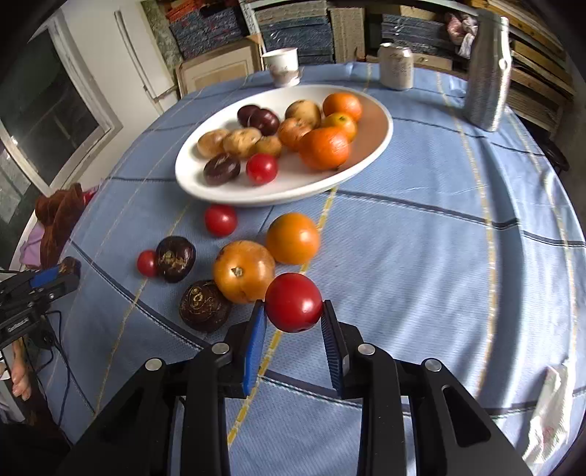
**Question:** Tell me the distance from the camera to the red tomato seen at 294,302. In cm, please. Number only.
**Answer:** 11.2

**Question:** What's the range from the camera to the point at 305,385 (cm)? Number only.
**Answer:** 12.9

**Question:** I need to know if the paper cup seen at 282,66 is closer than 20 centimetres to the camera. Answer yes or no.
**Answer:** No.

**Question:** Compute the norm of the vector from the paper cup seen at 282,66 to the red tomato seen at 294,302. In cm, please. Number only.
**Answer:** 45.1

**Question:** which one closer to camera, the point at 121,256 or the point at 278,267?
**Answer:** point at 278,267

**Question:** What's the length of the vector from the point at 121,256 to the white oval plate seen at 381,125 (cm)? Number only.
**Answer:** 34.8

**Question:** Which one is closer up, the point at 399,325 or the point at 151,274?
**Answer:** point at 399,325

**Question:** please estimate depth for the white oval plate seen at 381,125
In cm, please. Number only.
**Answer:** 20.1

